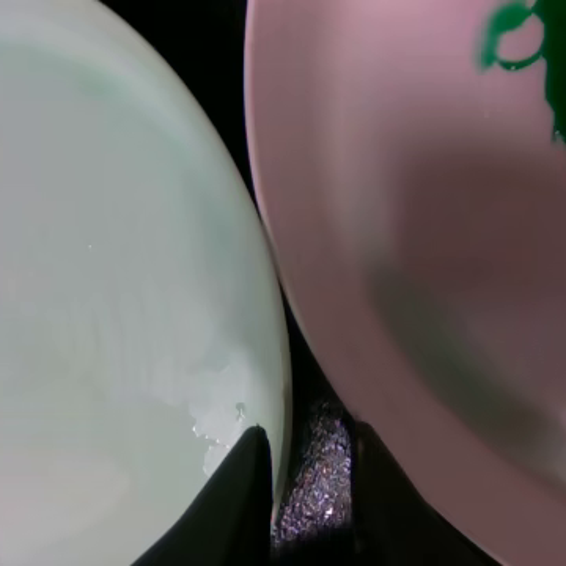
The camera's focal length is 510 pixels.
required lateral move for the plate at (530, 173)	Right
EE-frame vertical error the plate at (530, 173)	0.051 meters up
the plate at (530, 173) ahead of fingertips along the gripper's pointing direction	0.017 meters
